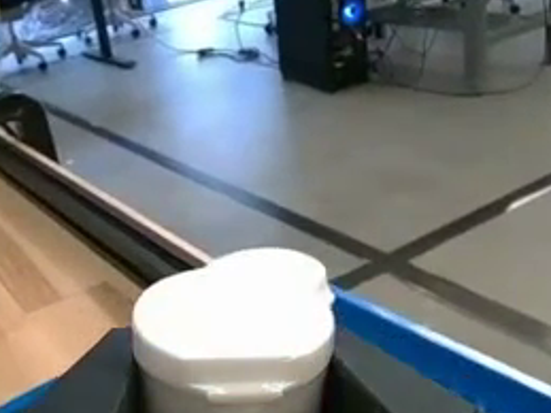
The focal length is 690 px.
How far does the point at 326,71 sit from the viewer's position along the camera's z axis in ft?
11.05

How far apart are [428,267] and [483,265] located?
5.48 inches

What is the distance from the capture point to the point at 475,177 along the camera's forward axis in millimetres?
2383

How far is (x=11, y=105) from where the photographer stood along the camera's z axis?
0.56 meters

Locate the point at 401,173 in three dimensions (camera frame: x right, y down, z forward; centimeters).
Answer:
(41.6, -10.9, 247.1)

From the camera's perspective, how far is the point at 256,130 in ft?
9.91

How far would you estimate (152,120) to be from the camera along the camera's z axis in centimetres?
335.1

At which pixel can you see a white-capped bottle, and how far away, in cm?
[230, 380], 8.8 cm

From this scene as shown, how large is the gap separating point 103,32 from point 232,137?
200.8cm

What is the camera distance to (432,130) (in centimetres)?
280.3

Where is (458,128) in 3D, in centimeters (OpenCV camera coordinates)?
(68.0, -29.1, 278.9)

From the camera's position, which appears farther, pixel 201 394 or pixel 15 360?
pixel 15 360

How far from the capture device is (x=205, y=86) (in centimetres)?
373.8

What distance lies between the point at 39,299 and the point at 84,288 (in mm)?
23

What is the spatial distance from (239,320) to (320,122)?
9.736 ft

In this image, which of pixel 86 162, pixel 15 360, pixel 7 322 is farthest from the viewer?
pixel 86 162

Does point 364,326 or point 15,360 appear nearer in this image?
point 364,326

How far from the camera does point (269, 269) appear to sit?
0.11 m
